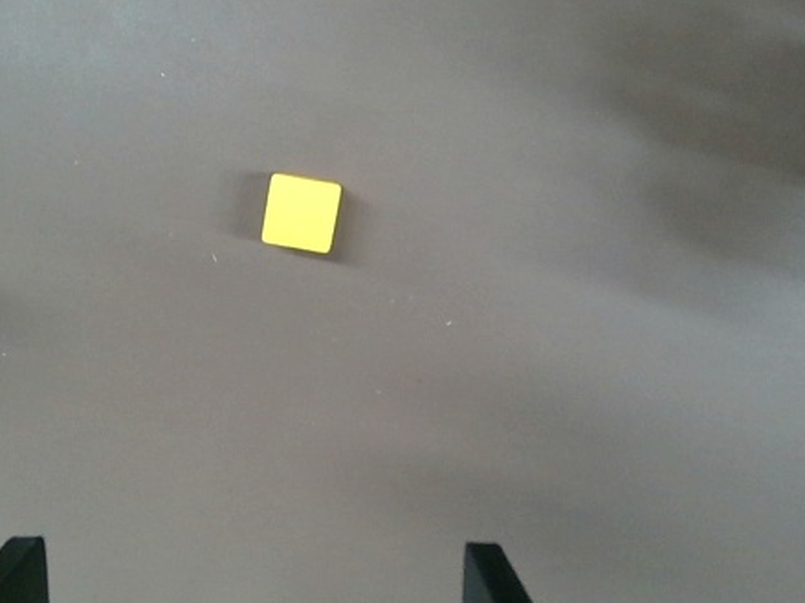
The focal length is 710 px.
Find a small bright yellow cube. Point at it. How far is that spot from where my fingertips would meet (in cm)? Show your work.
Where the fingertips would meet: at (262, 559), depth ~ 16.4 cm
Small bright yellow cube: at (301, 206), depth ~ 50.4 cm
Ahead = object depth - fingertip depth = 50.4 - 16.4 = 34.0 cm
Right of the fingertips ~ 0.6 cm
Down from the fingertips ~ -12.7 cm
Total distance = sqrt(ahead**2 + right**2 + down**2) = sqrt(34.0**2 + 0.6**2 + (-12.7)**2) = 36.3 cm
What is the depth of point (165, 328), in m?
0.57
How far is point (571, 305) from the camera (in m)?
0.56
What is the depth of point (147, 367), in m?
0.58
